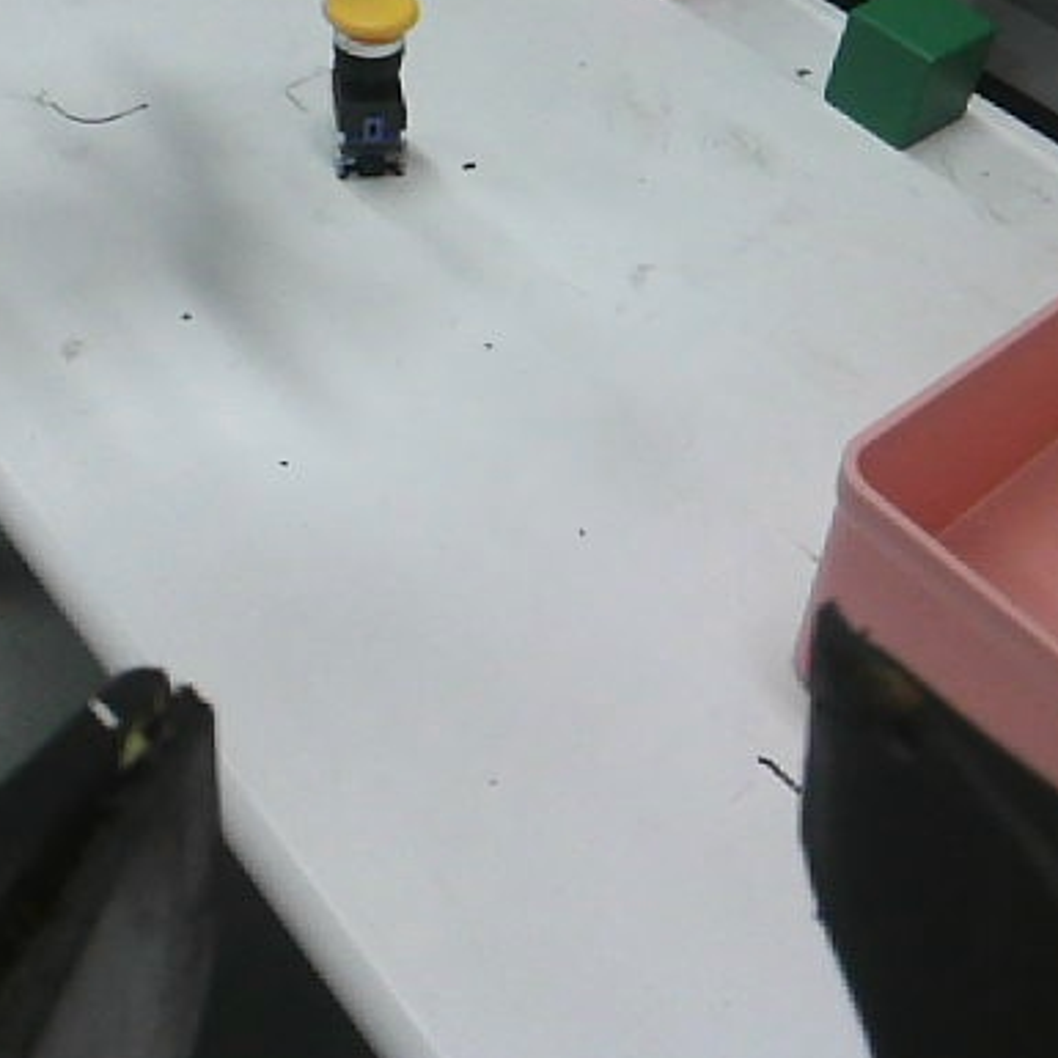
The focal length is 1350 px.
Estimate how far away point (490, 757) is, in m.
0.416
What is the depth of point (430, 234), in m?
0.566
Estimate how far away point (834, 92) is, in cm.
64.0
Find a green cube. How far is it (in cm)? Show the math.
Pixel: (913, 48)
Opposite edges: (847, 25), (967, 97)
Span in the image = sqrt((967 - 847)^2 + (97 - 25)^2) = 140 px
True span ≈ 6.5 cm
Depth = focal length * true span / span in the image = 1350 * 6.5 / 140 = 62.7 cm
